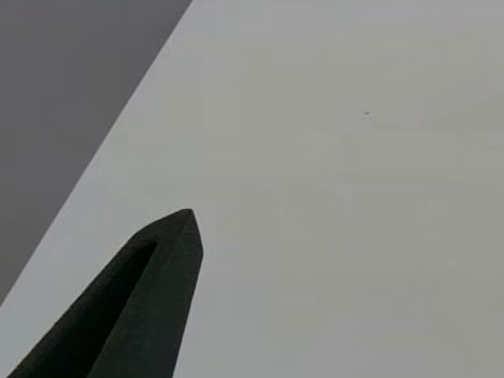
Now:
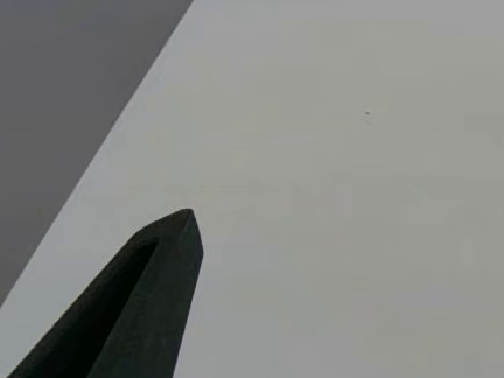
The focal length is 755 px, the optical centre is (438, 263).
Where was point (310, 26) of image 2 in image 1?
[309, 26]
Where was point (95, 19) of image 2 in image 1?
[94, 19]
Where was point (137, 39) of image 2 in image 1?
[136, 39]
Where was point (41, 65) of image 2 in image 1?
[40, 66]
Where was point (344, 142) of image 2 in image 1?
[343, 143]
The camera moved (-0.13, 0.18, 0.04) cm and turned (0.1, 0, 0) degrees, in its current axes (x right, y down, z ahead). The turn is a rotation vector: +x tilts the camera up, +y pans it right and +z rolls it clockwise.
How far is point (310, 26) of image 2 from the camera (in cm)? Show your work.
Same point in image 1: (309, 26)
Lens distortion: small
Without the rotation = (309, 26) rotated by (-0.1, 0, 0) degrees = (309, 27)
Parallax in x = 309 - 310 = -1 px, too small to triangulate
Estimated depth: about 61.7 cm
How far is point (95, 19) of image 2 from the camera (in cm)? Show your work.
Same point in image 1: (94, 19)
Lens distortion: small
Without the rotation = (94, 19) rotated by (-0.1, 0, 0) degrees = (94, 20)
Parallax in x = 94 - 95 = -1 px, too small to triangulate
Estimated depth: about 72.5 cm
